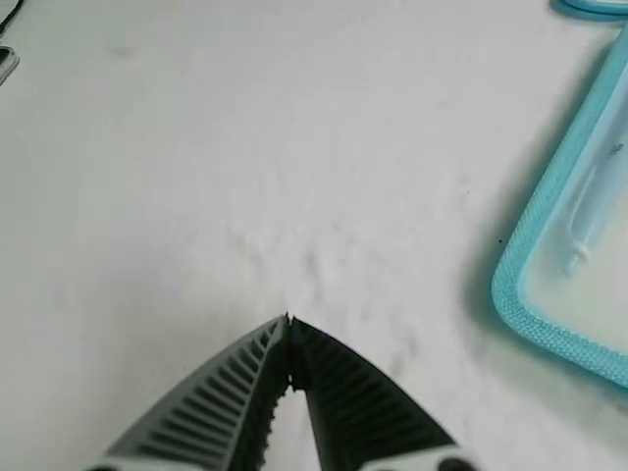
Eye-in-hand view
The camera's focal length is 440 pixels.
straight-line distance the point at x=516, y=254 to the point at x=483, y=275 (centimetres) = 1.6
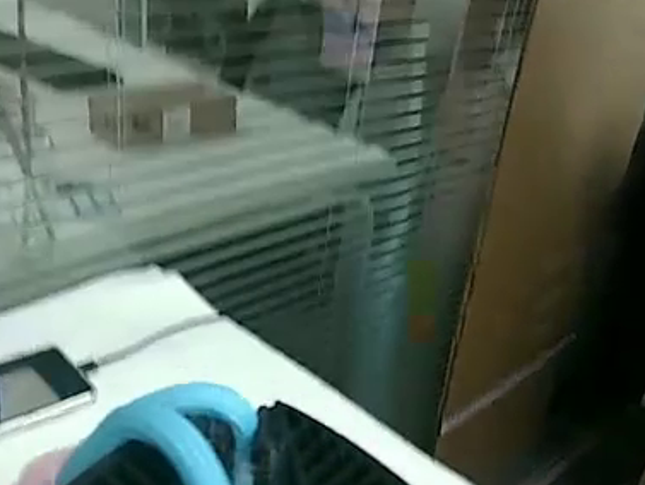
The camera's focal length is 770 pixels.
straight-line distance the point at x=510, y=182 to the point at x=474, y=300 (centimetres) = 18.3
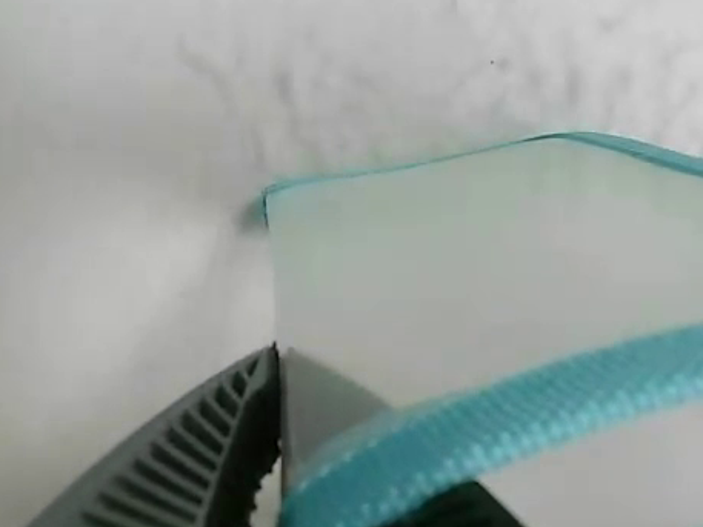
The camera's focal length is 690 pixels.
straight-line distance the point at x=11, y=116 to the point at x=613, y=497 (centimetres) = 27.7
